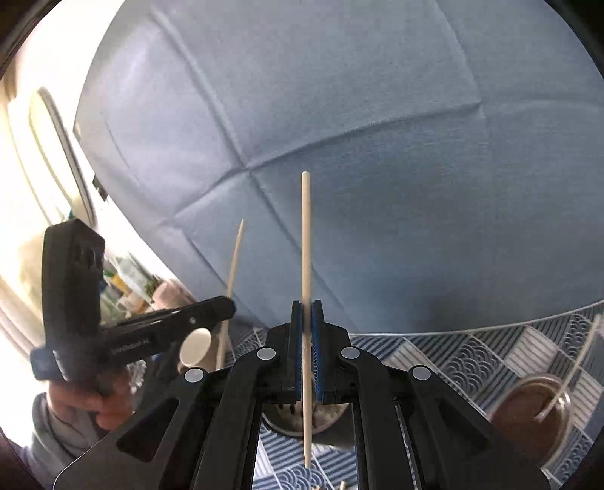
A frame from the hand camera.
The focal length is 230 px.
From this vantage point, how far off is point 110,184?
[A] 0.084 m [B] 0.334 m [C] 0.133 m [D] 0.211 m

B

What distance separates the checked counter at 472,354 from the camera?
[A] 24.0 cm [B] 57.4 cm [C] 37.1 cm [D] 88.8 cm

A

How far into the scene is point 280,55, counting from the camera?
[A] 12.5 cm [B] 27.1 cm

A

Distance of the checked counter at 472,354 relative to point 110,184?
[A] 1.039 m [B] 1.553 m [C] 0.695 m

C

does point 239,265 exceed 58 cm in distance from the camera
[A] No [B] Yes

A

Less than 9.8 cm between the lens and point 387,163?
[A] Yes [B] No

B

